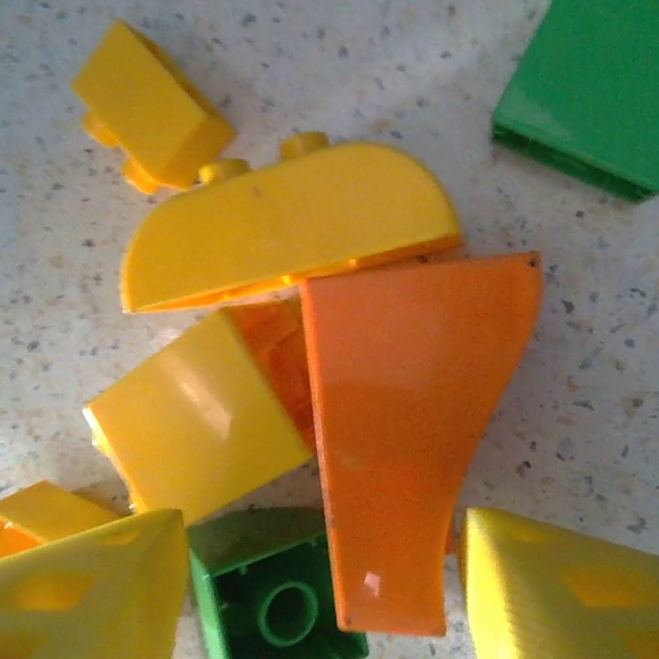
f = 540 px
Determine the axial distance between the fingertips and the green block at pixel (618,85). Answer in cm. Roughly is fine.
3 cm from the fingertips.
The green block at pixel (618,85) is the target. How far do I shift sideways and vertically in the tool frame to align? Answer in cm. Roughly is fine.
You'd move 5 cm to the right and 7 cm up.
